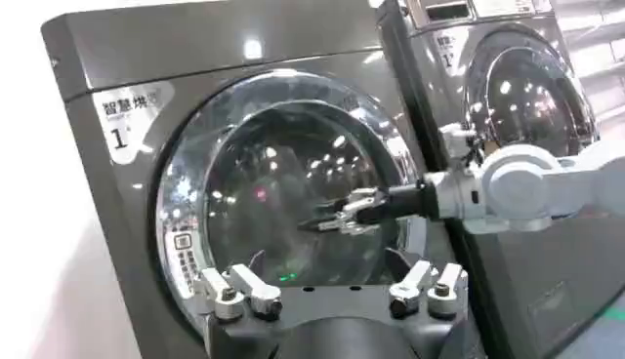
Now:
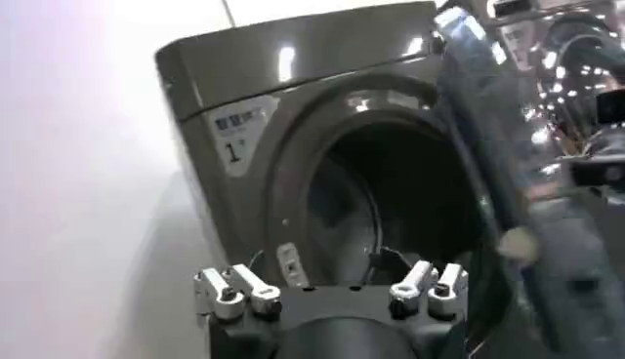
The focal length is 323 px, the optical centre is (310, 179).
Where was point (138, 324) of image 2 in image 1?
[61, 307]
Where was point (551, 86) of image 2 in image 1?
[479, 96]
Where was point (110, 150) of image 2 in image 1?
[41, 126]
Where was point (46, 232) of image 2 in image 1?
out of view
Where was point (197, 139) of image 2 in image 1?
[82, 121]
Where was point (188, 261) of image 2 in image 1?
hidden
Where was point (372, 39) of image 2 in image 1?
[291, 32]
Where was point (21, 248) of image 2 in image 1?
out of view
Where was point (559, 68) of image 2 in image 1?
[488, 78]
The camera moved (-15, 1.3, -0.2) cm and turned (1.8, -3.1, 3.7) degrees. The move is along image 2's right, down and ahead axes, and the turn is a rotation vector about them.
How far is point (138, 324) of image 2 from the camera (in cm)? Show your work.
Same point in image 1: (61, 307)
Lens distortion: small
Corrected for the turn = (61, 307) rotated by (-1.8, 3.1, -3.7) degrees = (93, 329)
Shift in x = 93 - 138 = -45 px
Pixels from centre = 93 - 310 = -217 px
Depth = (focal length * move right - pixels from centre * move ahead) / shift = (323 * (-15) - (-217) * (-0.2)) / (-45) = (-4845 - 43.4) / (-45) = -4888.4 / (-45) = 108.6 cm
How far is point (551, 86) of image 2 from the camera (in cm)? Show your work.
Same point in image 1: (479, 96)
Lens distortion: small
Corrected for the turn = (479, 96) rotated by (-1.8, 3.1, -3.7) degrees = (495, 93)
Shift in x = 495 - 551 = -56 px
Pixels from centre = 495 - 310 = 185 px
Depth = (focal length * move right - pixels from centre * move ahead) / shift = (323 * (-15) - 185 * (-0.2)) / (-56) = (-4845 - (-37)) / (-56) = -4808 / (-56) = 85.9 cm
